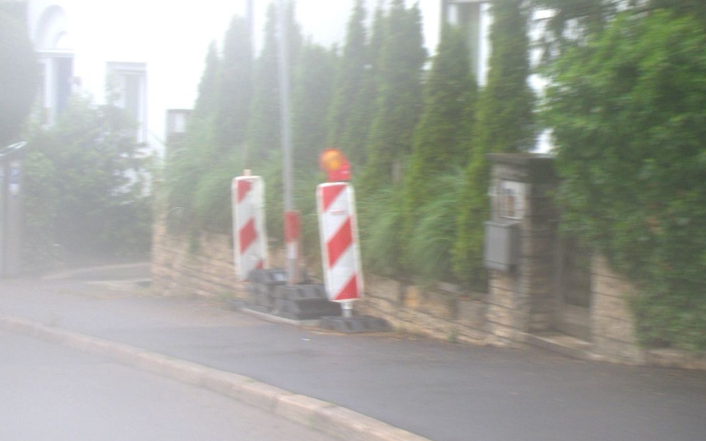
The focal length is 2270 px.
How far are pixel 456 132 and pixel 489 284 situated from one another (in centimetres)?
165

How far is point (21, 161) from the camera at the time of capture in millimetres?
32576

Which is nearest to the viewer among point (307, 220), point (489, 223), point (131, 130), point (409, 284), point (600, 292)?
point (600, 292)

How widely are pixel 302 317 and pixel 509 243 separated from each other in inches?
131

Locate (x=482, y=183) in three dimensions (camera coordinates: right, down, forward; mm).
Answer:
(1064, -304, 18680)

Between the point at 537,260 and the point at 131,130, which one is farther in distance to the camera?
the point at 131,130

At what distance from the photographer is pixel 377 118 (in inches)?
827

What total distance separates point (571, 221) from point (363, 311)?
3366mm

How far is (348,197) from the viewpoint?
19886 mm

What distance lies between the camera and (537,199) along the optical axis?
1696cm

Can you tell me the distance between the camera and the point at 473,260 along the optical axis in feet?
59.7

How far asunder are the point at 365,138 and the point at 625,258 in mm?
5993

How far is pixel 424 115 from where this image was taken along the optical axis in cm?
1984

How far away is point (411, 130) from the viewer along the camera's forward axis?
19804 mm

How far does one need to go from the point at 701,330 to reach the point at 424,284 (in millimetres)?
4542

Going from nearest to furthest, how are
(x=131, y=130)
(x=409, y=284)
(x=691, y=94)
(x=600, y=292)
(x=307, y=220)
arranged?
(x=691, y=94) → (x=600, y=292) → (x=409, y=284) → (x=307, y=220) → (x=131, y=130)

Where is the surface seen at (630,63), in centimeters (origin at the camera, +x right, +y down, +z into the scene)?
(182, -102, 1500)

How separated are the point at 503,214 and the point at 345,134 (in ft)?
15.1

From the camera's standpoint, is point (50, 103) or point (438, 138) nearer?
point (438, 138)

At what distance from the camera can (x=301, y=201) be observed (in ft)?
72.5

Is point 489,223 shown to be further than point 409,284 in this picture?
No

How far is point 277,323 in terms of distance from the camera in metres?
21.4

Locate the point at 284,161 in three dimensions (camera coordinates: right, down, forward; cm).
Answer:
(-69, -60, 2316)
